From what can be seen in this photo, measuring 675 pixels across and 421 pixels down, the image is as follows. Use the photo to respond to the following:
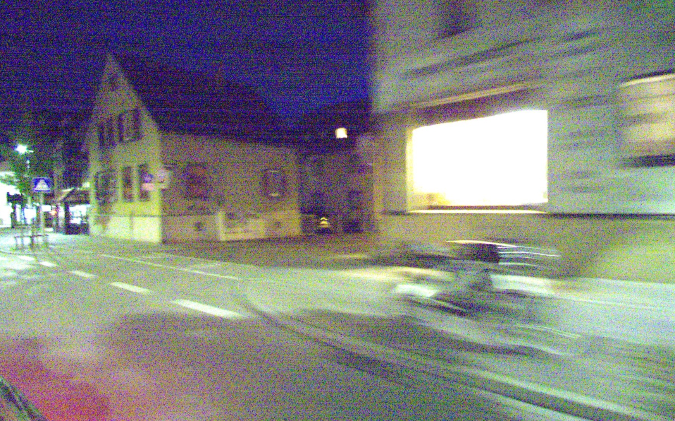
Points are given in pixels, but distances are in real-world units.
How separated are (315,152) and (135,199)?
57.8 feet

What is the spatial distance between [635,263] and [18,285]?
12029 mm

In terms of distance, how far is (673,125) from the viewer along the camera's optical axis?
6514mm

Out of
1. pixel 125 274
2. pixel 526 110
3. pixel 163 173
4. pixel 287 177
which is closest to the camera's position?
pixel 526 110

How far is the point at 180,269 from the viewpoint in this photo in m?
10.2

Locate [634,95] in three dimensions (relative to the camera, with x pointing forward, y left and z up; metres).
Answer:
(6.61, -4.93, 1.87)

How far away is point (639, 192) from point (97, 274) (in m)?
11.6

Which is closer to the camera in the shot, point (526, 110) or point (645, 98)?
point (645, 98)

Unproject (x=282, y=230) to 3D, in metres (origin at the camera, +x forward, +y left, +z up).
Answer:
(22.52, 3.27, -1.16)

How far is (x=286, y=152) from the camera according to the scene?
75.5 ft

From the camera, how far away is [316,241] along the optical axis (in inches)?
882

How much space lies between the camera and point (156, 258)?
13.0 metres

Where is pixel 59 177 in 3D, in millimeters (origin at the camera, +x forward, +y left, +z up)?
(42544, 31491, 3606)

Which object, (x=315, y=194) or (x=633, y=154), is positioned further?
(x=315, y=194)

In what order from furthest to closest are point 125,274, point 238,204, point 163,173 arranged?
1. point 238,204
2. point 163,173
3. point 125,274

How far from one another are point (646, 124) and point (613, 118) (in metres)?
0.50

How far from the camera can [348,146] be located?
3162cm

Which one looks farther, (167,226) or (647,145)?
(167,226)

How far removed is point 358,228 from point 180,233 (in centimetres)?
1618

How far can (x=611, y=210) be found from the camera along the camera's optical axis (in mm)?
6816

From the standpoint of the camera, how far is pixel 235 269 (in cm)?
1026

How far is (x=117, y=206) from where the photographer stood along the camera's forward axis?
20132 mm

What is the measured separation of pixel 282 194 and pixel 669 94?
719 inches
